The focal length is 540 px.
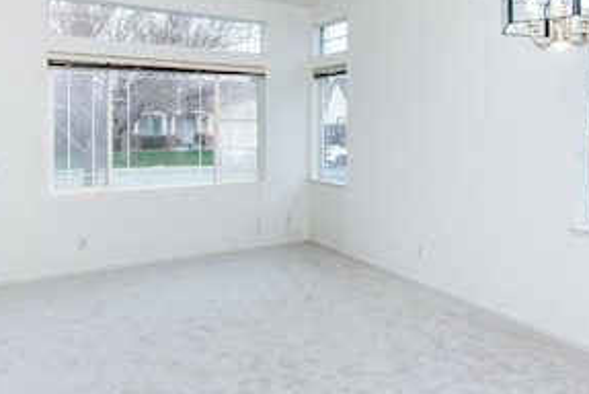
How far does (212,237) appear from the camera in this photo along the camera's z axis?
6.37 metres

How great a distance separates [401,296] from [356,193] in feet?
5.01

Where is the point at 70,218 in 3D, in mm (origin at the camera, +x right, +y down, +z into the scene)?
(-2095, 159, 5642)

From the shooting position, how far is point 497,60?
389 cm

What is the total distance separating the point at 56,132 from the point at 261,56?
89.0 inches

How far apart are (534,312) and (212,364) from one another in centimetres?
224

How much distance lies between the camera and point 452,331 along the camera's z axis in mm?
3897

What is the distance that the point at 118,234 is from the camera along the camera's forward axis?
231 inches

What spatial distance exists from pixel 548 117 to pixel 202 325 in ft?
9.55

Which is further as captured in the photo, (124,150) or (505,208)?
(124,150)

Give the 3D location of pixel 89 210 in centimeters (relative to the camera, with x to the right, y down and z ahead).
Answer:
(-195, 8, 570)

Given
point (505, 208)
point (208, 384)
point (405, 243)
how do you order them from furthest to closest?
point (405, 243)
point (505, 208)
point (208, 384)

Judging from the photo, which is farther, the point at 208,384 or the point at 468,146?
the point at 468,146

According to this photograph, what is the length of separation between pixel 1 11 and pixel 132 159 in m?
1.79

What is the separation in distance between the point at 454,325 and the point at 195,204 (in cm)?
327

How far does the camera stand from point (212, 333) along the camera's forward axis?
4083mm

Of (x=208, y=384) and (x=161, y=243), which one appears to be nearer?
(x=208, y=384)

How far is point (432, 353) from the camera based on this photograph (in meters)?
3.56

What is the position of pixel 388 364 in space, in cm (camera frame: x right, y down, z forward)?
(61, 101, 345)

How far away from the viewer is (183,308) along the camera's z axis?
4612 millimetres

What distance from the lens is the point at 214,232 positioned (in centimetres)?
637

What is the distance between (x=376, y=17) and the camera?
5285 mm

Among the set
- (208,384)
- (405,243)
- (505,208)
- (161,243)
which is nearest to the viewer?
(208,384)
